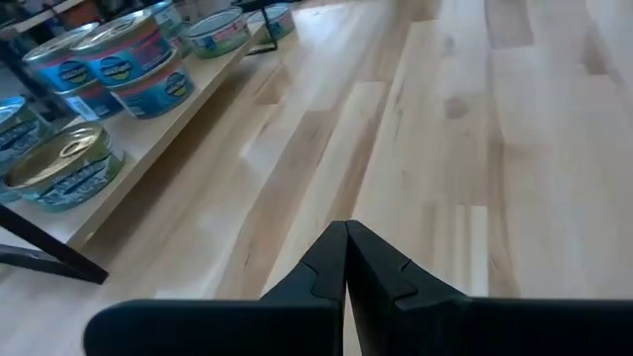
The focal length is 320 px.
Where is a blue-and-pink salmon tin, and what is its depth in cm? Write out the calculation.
Pixel: (124, 48)
Edges: (89, 69), (158, 30)
Apparent span = √((158 − 89)² + (69 − 30)²) = 79 px
True span ≈ 7.6 cm
Depth = focal length × true span / apparent span = 320 × 7.6 / 79 = 30.8 cm
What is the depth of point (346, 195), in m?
0.249
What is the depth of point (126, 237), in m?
0.290
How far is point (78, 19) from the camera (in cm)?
293.9
